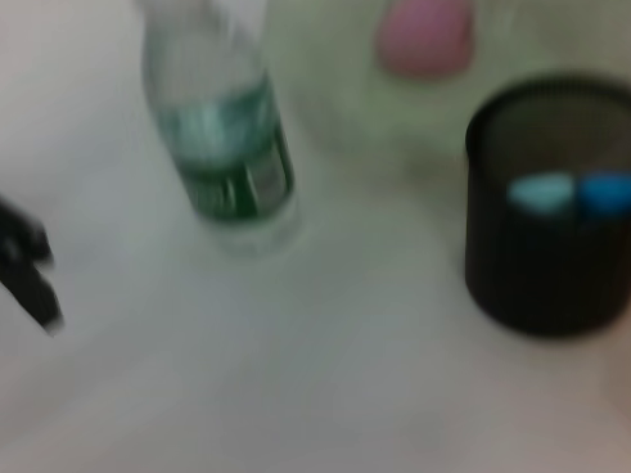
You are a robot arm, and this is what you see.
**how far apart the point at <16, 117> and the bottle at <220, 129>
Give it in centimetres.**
22.4 cm

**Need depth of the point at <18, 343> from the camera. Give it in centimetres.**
40.2 cm

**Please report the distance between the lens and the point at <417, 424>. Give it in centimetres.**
35.1 cm

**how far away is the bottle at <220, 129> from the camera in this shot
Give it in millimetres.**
357 mm

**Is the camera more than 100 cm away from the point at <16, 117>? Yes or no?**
no

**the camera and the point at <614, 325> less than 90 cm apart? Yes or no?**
yes

